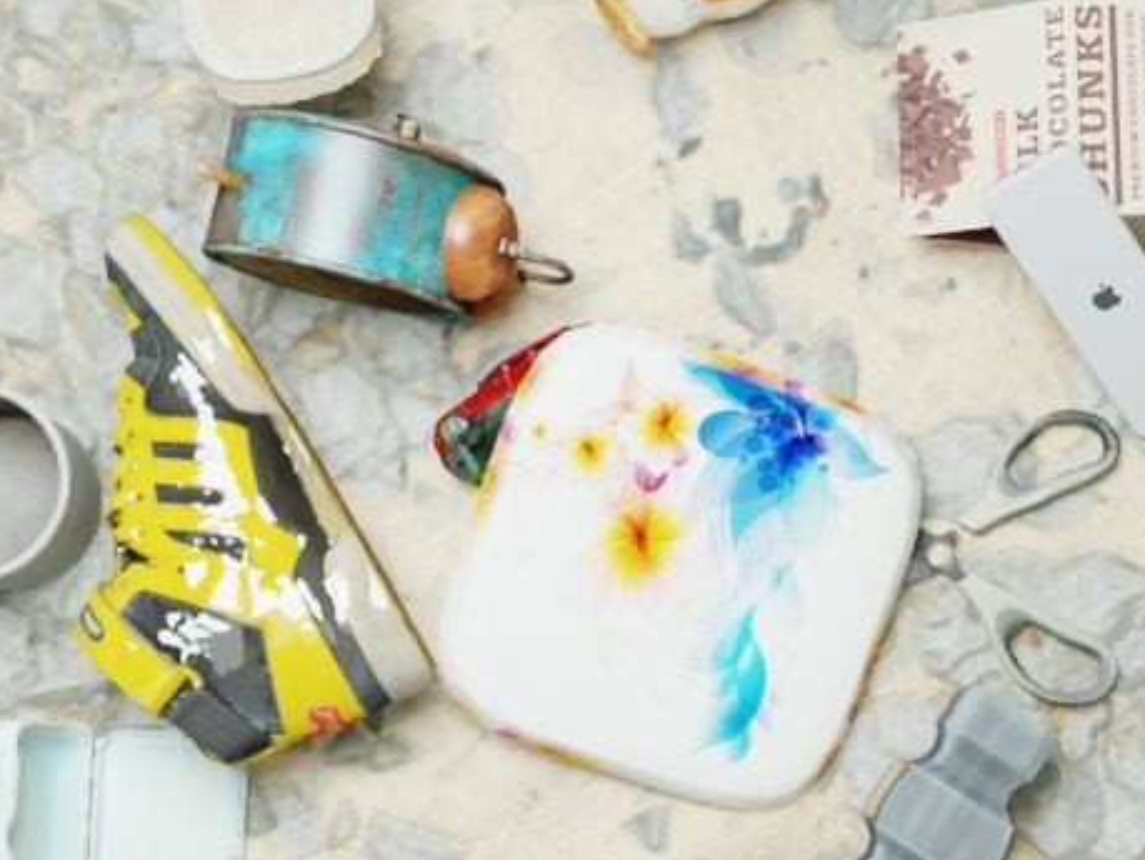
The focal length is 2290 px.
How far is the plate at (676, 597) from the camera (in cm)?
97.9
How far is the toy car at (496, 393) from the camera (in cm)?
99.9
